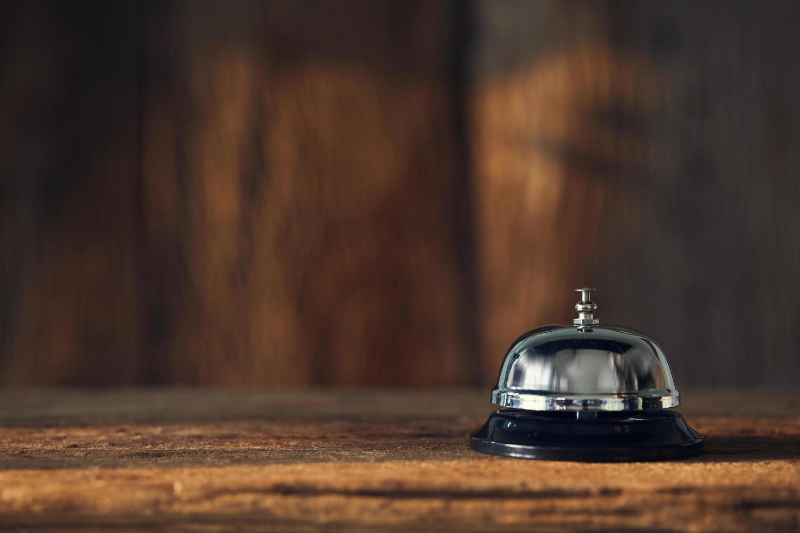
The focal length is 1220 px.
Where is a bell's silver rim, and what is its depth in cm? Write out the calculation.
Location: (585, 400)
Endpoints: (492, 400), (679, 401)
Apparent size = √((679 - 492)² + (401 - 400)²) = 187 px
True size ≈ 6.9 cm
Depth = focal length × true size / apparent size = 1220 × 6.9 / 187 = 45.0 cm
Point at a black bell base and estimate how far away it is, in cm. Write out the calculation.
Location: (588, 436)
Endpoints: (473, 435), (701, 438)
Apparent size = √((701 - 473)² + (438 - 435)²) = 228 px
True size ≈ 8.3 cm
Depth = focal length × true size / apparent size = 1220 × 8.3 / 228 = 44.4 cm
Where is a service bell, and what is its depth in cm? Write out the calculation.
Location: (586, 396)
Endpoints: (492, 391), (679, 403)
Apparent size = √((679 - 492)² + (403 - 391)²) = 187 px
True size ≈ 6.9 cm
Depth = focal length × true size / apparent size = 1220 × 6.9 / 187 = 45.0 cm
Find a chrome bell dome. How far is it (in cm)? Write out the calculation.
Location: (585, 367)
Endpoints: (502, 367), (670, 369)
Apparent size = √((670 - 502)² + (369 - 367)²) = 168 px
True size ≈ 6.2 cm
Depth = focal length × true size / apparent size = 1220 × 6.2 / 168 = 45.0 cm
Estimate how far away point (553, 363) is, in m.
0.447
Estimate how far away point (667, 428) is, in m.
0.449
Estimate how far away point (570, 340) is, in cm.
45.3
